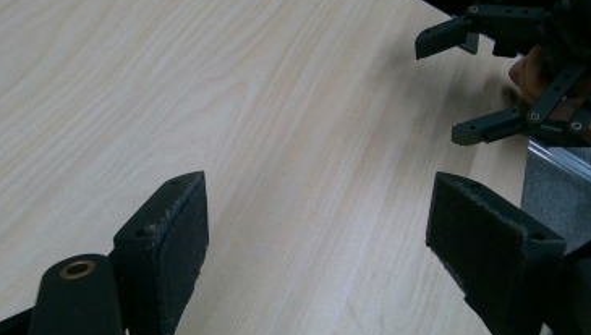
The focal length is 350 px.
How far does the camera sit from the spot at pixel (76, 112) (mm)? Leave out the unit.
220

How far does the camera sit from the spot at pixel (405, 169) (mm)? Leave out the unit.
268

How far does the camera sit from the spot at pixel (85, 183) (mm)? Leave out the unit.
202

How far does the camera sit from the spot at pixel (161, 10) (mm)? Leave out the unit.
277

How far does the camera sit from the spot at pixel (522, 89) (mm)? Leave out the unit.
303

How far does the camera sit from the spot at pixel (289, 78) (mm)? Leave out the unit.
279

